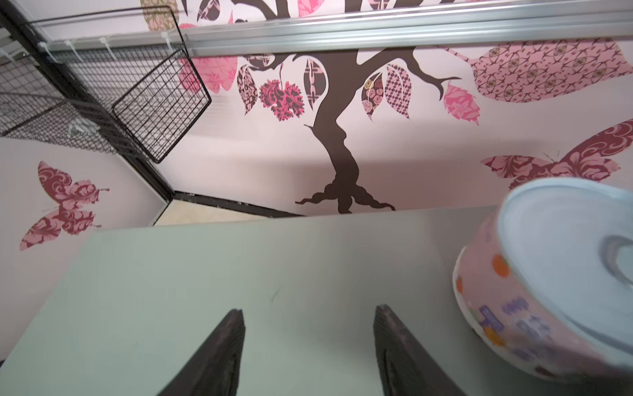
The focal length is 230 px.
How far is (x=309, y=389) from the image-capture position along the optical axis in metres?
0.131

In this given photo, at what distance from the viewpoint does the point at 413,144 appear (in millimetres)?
409

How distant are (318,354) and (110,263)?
0.188m

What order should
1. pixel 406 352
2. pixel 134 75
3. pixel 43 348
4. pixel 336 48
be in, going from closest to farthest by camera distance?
pixel 406 352 < pixel 43 348 < pixel 336 48 < pixel 134 75

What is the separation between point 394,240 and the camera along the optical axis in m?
0.175

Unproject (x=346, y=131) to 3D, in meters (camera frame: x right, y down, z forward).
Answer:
(0.055, -0.117, 0.423)

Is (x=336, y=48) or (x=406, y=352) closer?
(x=406, y=352)

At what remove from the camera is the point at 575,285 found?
95mm

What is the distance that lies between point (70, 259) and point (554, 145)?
0.995m

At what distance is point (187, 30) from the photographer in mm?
322

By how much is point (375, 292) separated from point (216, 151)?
520 millimetres

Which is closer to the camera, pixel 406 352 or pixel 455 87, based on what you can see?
pixel 406 352

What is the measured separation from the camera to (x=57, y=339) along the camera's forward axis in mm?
159

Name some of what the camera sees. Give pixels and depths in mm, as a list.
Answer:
- dotted can (540,283): 95 mm

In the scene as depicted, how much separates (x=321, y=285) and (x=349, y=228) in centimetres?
4.7

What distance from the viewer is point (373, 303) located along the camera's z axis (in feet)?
0.501

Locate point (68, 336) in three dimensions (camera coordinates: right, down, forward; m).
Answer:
(-0.178, 0.093, 0.160)

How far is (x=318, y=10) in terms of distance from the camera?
0.281 metres
